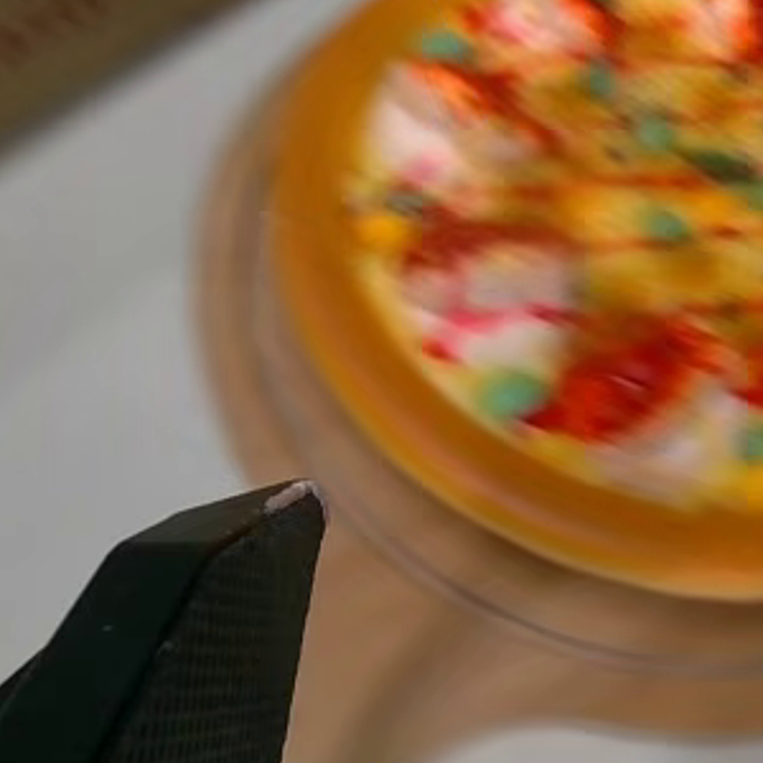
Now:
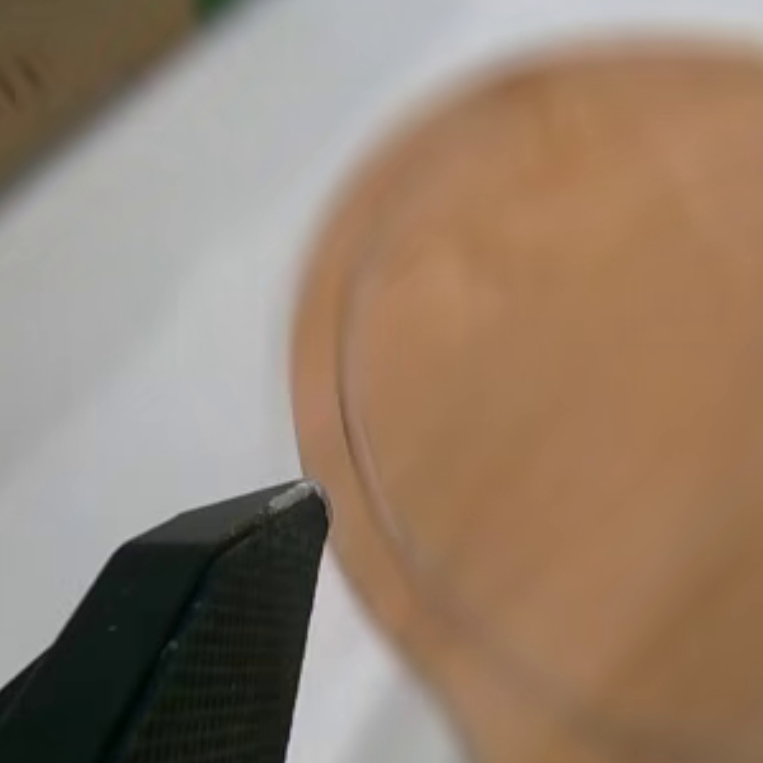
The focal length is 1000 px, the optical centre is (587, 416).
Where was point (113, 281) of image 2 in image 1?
[135, 211]
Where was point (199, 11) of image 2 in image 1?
out of view
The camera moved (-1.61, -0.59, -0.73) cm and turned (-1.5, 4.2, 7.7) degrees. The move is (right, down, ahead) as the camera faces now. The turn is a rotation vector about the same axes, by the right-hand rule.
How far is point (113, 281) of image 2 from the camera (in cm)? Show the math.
Same point in image 1: (135, 211)
Lens distortion: small
With the camera's turn undone = (135, 211) rotated by (1.5, -4.2, -7.7) degrees = (14, 246)
Shift in x = 14 - 113 = -99 px
Pixels from centre = 14 - 587 = -573 px
Depth = (focal length × move right - pixels from centre × move ahead) / shift = (1000 × (-1.61) - (-573) × (-0.73)) / (-99) = (-1610 - 418.29) / (-99) = -2028.29 / (-99) = 20.5 cm
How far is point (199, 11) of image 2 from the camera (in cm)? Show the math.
Same point in image 1: out of view, so can't triangulate
Depth ≈ 24.1 cm
